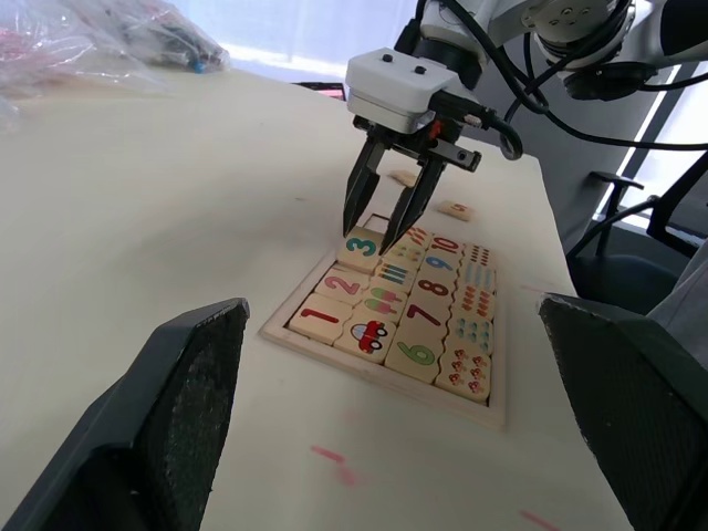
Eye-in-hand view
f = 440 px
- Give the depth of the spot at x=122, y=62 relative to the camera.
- About 0.555 meters
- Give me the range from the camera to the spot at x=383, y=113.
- About 0.232 meters
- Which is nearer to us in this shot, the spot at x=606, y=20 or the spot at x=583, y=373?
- The spot at x=583, y=373
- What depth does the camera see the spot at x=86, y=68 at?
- About 0.503 meters
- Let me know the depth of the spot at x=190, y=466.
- About 0.069 meters
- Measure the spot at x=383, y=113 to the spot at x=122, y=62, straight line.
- About 0.487 meters
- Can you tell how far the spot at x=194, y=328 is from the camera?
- About 0.074 meters
